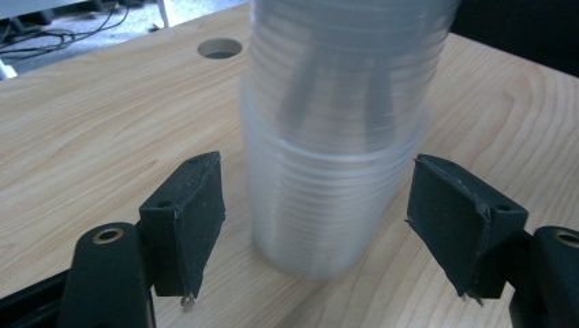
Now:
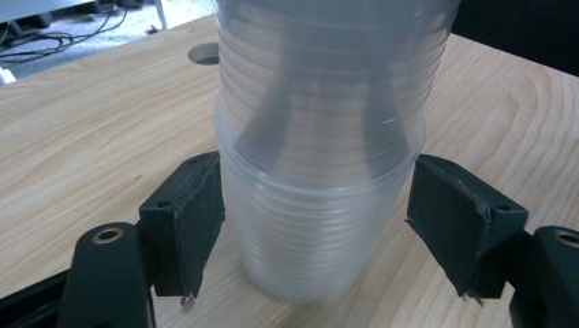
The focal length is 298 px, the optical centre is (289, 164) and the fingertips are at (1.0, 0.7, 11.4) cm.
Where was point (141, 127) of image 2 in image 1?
[155, 116]
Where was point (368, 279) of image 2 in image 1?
[372, 256]
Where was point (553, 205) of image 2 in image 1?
[545, 193]
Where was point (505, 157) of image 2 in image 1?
[501, 148]
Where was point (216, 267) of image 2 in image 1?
[229, 244]
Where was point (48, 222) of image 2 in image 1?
[68, 202]
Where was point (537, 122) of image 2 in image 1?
[531, 117]
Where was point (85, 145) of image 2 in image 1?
[101, 132]
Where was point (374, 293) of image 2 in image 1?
[378, 268]
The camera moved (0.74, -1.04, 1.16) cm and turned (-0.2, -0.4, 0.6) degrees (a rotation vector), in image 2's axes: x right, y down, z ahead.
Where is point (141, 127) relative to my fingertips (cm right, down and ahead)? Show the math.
In image 1: (155, 116)
Lens distortion: small
Corrected for the turn = (155, 116) rotated by (0.2, 0.4, -0.6) degrees = (157, 116)
Disparity in x = 157 - 141 = 16 px
Pixels from centre = 157 - 289 = -132 px
Depth = (focal length * move right - pixels from centre * move ahead) / disparity = (298 * 0.74 - (-132) * 1.16) / 16 = (220.52 - (-153.12)) / 16 = 373.64 / 16 = 23.4 cm
Right of the camera = (x - centre x) * depth / focal length = (141 - 289) * 23.4 / 298 = -11.6 cm
Down from the camera = (y - centre y) * depth / focal length = (127 - 164) * 23.4 / 298 = -2.9 cm
Offset = (right, down, depth) - fingertips = (-11.6, -2.9, 23.4) - (1.0, 0.7, 11.4) = (-12.6, -3.6, 12.0) cm
Between the fingers? no
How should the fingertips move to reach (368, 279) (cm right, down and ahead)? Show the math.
In image 1: (372, 256)
Lens distortion: small
Corrected for the turn = (372, 256) rotated by (0.2, 0.4, -0.6) degrees = (375, 254)
Disparity in y = 254 - 279 = -25 px
Pixels from centre = 254 - 164 = 90 px
Depth = (focal length * move down - pixels from centre * move ahead) / disparity = (298 * (-1.04) - 90 * 1.16) / (-25) = (-309.92 - 104.4) / (-25) = -414.32 / (-25) = 16.6 cm
Right of the camera = (x - centre x) * depth / focal length = (368 - 289) * 16.6 / 298 = 4.4 cm
Down from the camera = (y - centre y) * depth / focal length = (279 - 164) * 16.6 / 298 = 6.4 cm
Offset = (right, down, depth) - fingertips = (4.4, 6.4, 16.6) - (1.0, 0.7, 11.4) = (3.4, 5.7, 5.2) cm
Between the fingers? no
